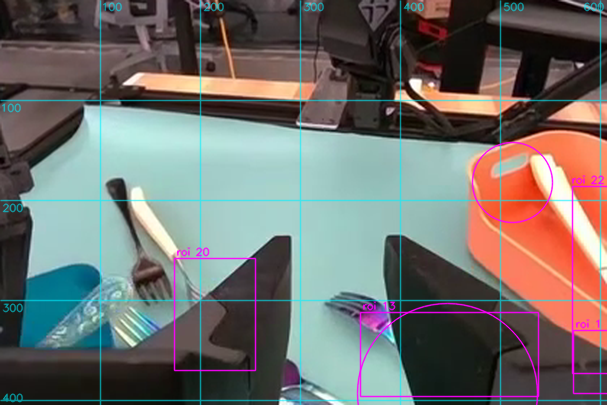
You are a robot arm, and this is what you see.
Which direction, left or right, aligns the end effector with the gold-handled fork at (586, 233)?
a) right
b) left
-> a
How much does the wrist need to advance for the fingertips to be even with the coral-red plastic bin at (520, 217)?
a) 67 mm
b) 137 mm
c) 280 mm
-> c
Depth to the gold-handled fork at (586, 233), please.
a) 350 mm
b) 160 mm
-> a
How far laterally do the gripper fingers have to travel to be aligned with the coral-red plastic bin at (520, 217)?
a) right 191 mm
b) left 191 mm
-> a
